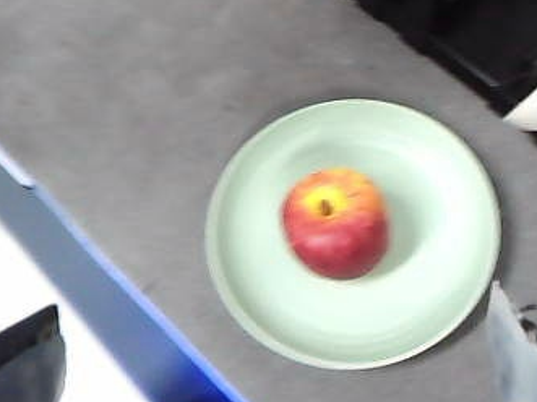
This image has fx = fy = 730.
Measured in real life, the narrower of the green plate @ (375, 320) and the apple is the apple.
Toward the apple, the green plate @ (375, 320) must move in the image in this vertical direction: up.
to get centred horizontally in the frame, the green plate @ (375, 320) needs to go left.
